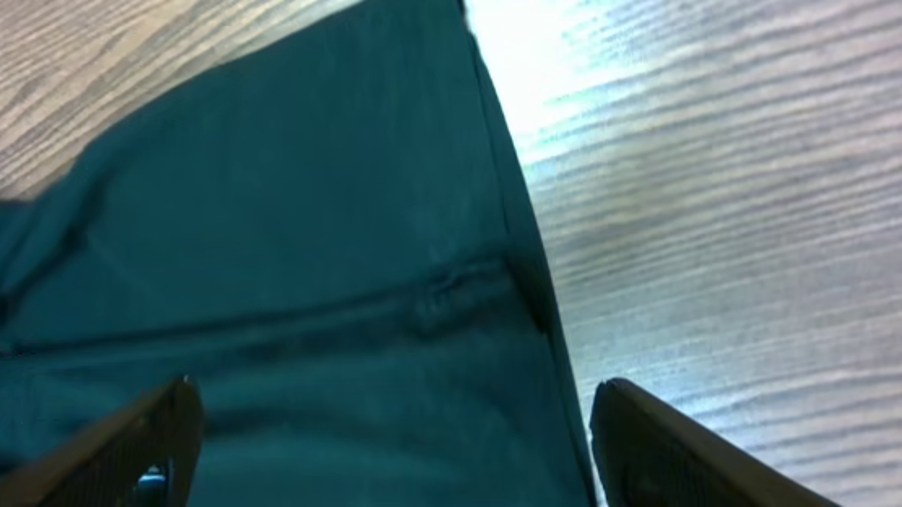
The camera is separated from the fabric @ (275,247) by 30.6 cm.
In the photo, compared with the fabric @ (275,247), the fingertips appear lower.
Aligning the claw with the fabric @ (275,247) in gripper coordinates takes 7.1 cm left and 7.5 cm down.
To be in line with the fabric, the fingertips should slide 7.1 cm left.
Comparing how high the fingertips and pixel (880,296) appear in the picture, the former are lower.
